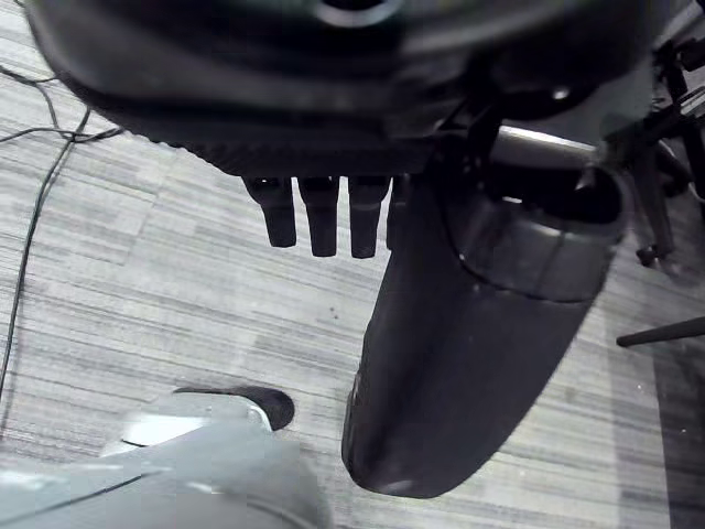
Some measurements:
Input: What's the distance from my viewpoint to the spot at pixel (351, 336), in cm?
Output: Roughly 64.7 centimeters from the viewpoint.
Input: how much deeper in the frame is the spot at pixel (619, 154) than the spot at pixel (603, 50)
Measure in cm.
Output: It's 94.4 centimeters deeper.
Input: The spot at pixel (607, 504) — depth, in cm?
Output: That's 69.5 centimeters.
